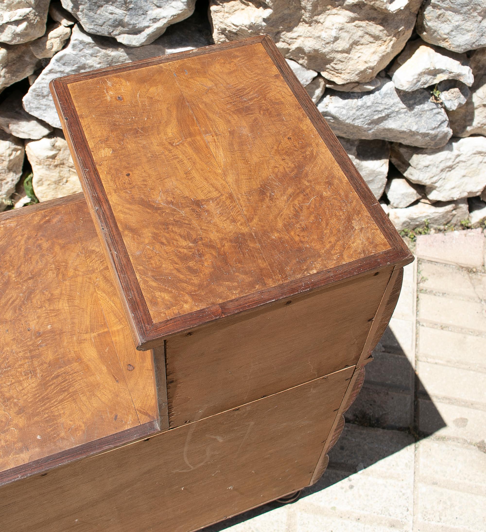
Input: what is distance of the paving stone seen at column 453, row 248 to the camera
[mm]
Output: Approx. 2150 millimeters.
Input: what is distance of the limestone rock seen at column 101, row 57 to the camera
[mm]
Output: Approx. 1833 millimeters.
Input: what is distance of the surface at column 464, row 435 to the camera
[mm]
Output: Approx. 1848 millimeters.
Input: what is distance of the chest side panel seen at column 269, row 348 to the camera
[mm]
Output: Approx. 1303 millimeters.
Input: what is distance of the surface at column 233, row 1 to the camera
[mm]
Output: Approx. 1764 millimeters.
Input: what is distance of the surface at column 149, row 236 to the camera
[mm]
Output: Approx. 1244 millimeters.
